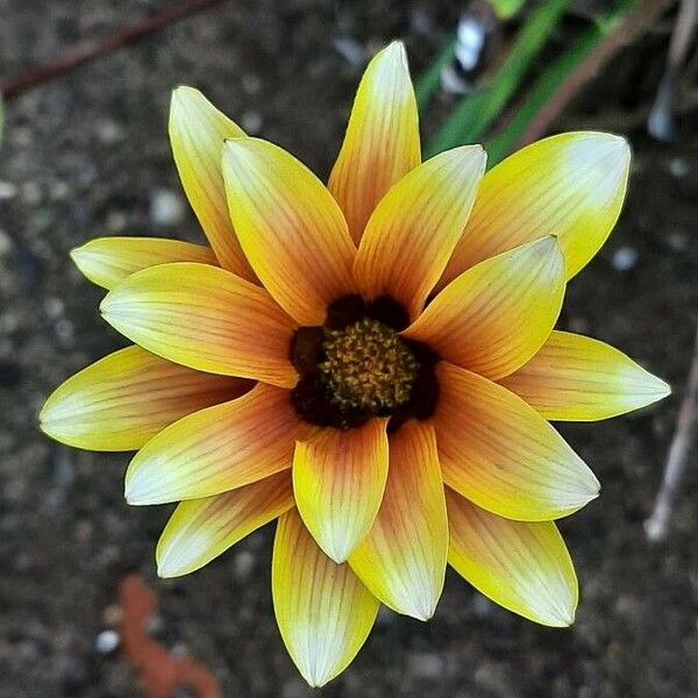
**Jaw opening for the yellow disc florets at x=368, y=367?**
0.4 inches wide.

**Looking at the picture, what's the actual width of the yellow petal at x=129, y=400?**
Looks like 0.4 inches.

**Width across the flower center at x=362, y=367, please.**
It's about 0.7 inches across.

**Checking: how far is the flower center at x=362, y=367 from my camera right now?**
It's about 7.0 inches away.

